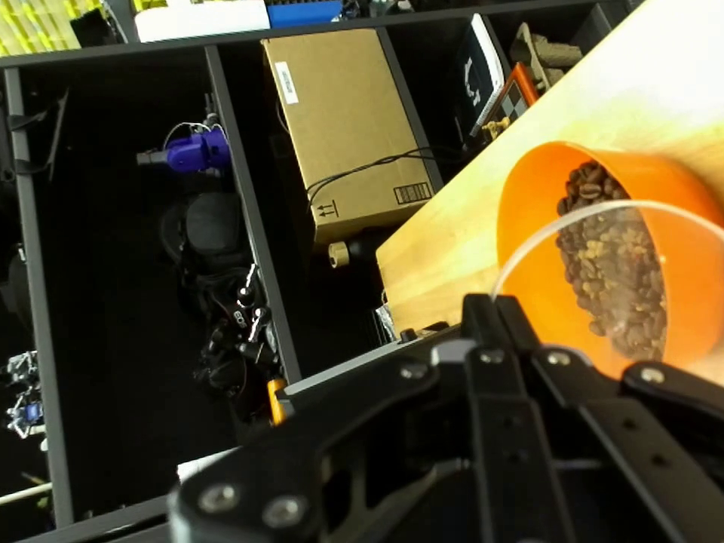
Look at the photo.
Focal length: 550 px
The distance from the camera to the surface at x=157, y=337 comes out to 139.5 centimetres.
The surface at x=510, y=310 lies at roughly 15.1 centimetres from the camera.
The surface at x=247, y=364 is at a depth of 110.1 centimetres.
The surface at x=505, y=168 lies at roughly 35.9 centimetres from the camera.
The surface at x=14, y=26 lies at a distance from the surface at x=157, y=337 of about 440.1 centimetres.
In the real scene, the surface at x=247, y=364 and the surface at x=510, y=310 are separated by 100.0 centimetres, point to point.
